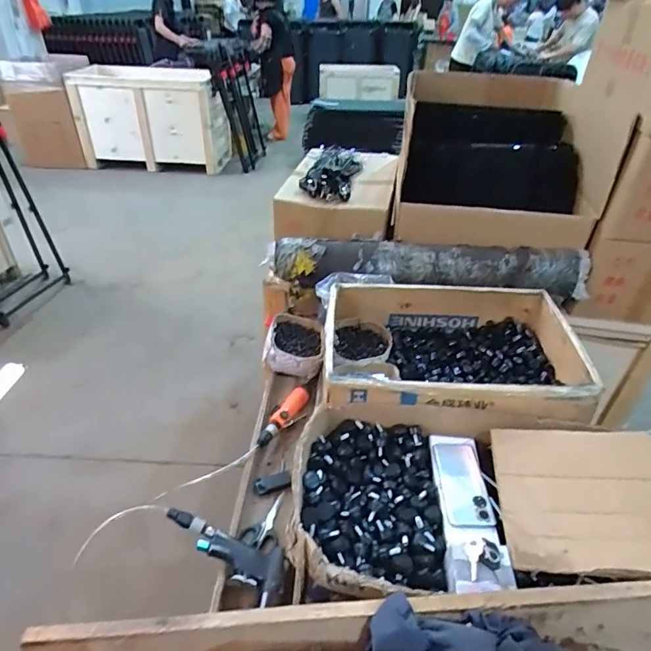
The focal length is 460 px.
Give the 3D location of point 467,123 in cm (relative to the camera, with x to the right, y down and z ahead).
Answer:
(45.3, -64.6, 146.6)

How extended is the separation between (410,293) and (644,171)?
622 mm

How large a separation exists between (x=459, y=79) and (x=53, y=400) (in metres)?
2.018

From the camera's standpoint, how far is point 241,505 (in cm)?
87.0

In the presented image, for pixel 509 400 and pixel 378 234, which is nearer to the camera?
pixel 509 400

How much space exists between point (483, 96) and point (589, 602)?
148.0cm

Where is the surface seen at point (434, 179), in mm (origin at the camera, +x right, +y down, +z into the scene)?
(303, -405, 1271)

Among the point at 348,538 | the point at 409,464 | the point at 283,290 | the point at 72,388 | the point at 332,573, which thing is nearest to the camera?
the point at 332,573

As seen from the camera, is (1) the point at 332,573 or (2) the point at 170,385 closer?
(1) the point at 332,573

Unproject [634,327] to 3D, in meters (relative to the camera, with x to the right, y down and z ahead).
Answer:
(0.895, 0.005, 1.331)

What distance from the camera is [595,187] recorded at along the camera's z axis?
1.212 metres

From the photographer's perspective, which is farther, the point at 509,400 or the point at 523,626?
the point at 509,400

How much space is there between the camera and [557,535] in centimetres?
67.5

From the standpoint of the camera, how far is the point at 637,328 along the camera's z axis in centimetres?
133.2

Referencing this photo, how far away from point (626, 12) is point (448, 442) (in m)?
1.142

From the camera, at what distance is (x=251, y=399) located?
6.262 ft

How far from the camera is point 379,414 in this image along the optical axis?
2.813ft

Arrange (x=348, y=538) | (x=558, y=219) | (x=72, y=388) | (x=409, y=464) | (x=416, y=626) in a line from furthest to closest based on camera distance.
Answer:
(x=72, y=388), (x=558, y=219), (x=409, y=464), (x=348, y=538), (x=416, y=626)

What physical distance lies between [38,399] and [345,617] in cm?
189.3

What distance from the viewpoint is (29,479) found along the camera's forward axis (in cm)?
165.8

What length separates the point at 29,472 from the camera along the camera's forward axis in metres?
1.672

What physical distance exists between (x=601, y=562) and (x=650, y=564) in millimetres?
59

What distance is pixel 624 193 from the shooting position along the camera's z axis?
114.1 cm
